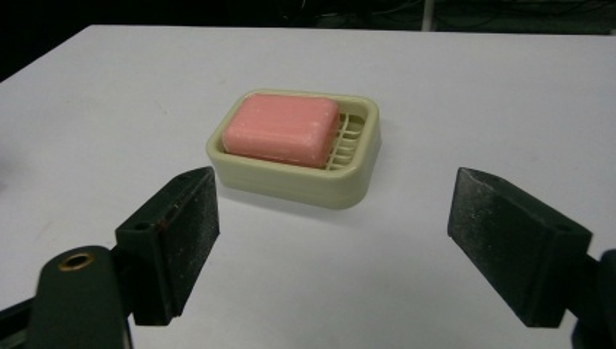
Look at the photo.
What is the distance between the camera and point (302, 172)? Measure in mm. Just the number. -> 206
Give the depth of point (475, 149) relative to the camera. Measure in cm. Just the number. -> 23.4
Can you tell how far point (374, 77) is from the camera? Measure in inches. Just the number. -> 12.3
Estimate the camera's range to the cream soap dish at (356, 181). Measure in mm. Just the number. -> 208
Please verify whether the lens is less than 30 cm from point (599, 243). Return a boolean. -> true
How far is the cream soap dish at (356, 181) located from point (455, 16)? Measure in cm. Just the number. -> 185.6
